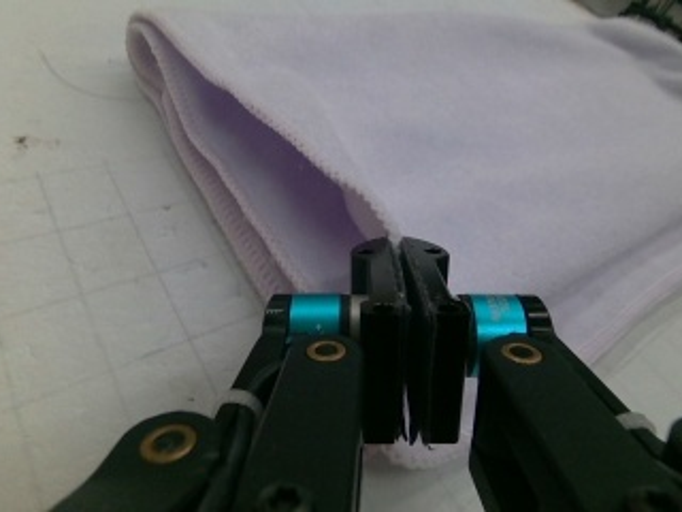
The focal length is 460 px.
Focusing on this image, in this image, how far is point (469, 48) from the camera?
0.247 meters

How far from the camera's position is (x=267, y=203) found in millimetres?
146

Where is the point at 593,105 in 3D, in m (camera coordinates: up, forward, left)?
(0.085, 0.257, -0.143)

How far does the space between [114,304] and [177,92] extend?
79 millimetres

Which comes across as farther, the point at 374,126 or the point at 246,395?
the point at 374,126

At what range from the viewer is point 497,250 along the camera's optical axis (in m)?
0.164

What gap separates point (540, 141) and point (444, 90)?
0.170 ft

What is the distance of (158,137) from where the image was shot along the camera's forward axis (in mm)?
170

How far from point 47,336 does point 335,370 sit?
3.41 inches

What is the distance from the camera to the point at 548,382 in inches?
2.49

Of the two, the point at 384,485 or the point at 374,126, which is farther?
the point at 374,126

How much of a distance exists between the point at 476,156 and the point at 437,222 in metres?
0.050

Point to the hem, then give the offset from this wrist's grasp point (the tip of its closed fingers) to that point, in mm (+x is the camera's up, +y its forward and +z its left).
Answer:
(420,457), offset (-45, 6, -9)

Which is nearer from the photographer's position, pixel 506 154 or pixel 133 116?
pixel 133 116

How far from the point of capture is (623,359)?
163 millimetres

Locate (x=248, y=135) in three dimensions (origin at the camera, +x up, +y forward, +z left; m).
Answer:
(0.042, 0.163, 0.032)

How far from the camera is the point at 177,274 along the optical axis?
0.136 metres

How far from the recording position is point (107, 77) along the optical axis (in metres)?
0.184
